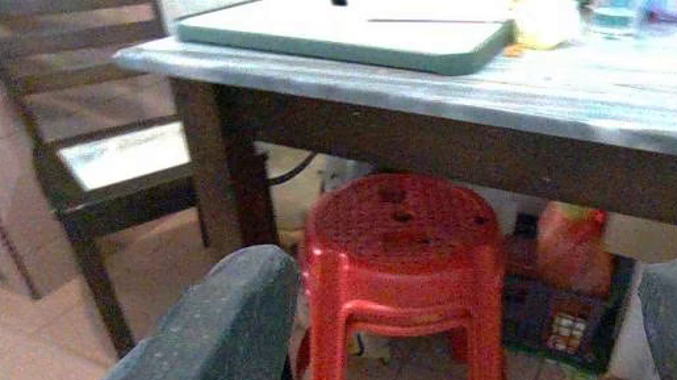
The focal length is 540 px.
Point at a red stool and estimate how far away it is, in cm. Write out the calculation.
Location: (402, 251)
Edges: (308, 330), (499, 328)
Size in the image = √((499 − 308)² + (330 − 328)²) = 191 px
Actual size ≈ 28.0 cm
Distance = focal length × actual size / size in the image = 540 × 28.0 / 191 = 79.2 cm
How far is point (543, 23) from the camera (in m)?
0.625
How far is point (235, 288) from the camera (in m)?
0.078
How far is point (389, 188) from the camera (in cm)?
87.7
